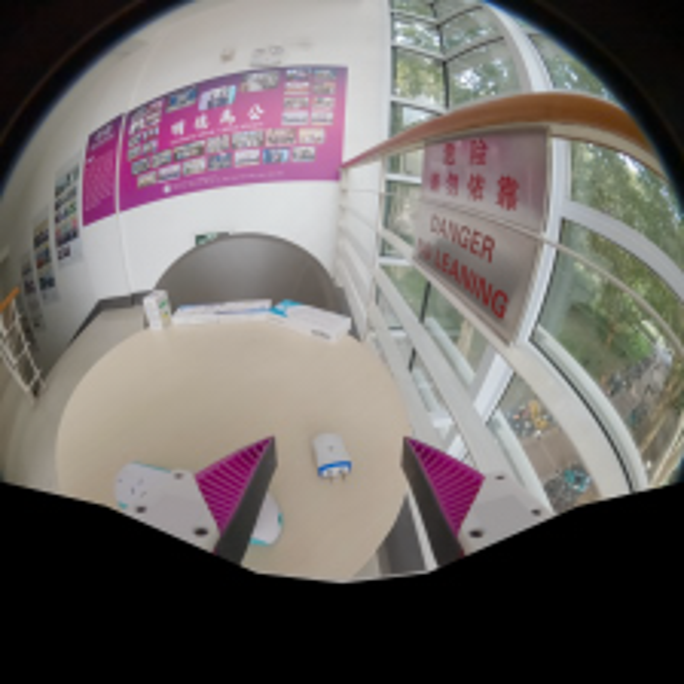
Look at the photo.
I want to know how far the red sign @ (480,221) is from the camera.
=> 13.7 inches
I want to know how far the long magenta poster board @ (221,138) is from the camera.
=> 61.2 inches
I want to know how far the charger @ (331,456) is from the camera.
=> 10.3 inches
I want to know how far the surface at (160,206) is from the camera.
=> 70.3 inches
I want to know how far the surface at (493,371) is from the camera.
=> 54.5 inches
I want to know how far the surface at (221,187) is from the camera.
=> 72.1 inches
